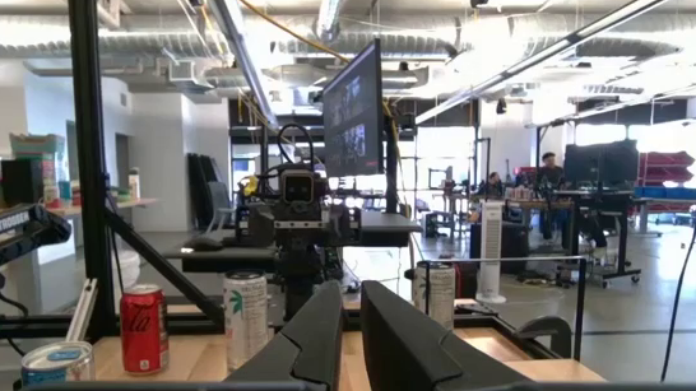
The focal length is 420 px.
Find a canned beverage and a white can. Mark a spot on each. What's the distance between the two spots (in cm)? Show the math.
Canned beverage: pixel (144, 335), depth ≈ 58.0 cm
White can: pixel (244, 285), depth ≈ 53.4 cm
Difference in the image plane ≈ 16.7 cm
Depth difference = 58.0 − 53.4 = 4.6 cm
Total distance = √(difference in the image plane² + depth difference²) = √(16.7² + 4.6²) = 17.3 cm
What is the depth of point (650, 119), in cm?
515.7
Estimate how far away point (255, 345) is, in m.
0.550
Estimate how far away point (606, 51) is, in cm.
429.6
